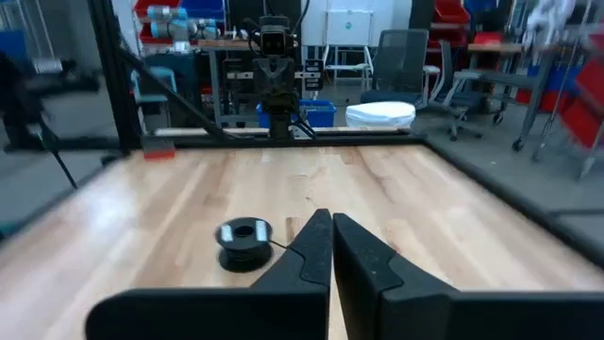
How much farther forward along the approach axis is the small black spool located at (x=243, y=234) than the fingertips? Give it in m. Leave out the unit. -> 0.225
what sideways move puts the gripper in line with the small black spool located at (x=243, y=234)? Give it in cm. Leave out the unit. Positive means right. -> -8.3
